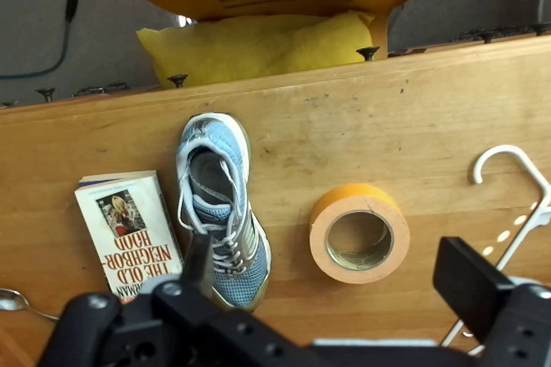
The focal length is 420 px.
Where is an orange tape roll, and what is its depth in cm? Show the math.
Pixel: (362, 267)
Opposite edges: (359, 183), (359, 283)
Size in the image = 283 - 183 = 100 px
Physical size ~ 12.4 cm
Depth = focal length * physical size / size in the image = 420 * 12.4 / 100 = 52.1 cm
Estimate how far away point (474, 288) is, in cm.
13.2
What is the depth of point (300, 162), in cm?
52.5
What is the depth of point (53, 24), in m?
1.22
